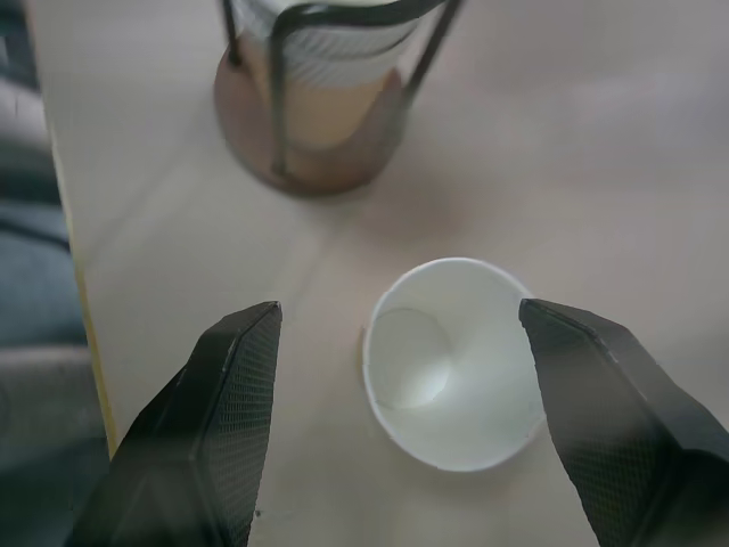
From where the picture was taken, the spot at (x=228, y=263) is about 0.224 m away.
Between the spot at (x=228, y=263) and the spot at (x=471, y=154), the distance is 0.151 m.
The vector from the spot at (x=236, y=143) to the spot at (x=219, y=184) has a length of 0.023 m.
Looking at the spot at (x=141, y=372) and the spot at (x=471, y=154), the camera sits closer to the spot at (x=141, y=372).
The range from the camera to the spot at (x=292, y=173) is 0.233 m.
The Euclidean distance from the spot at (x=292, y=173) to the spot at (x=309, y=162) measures 0.011 m.
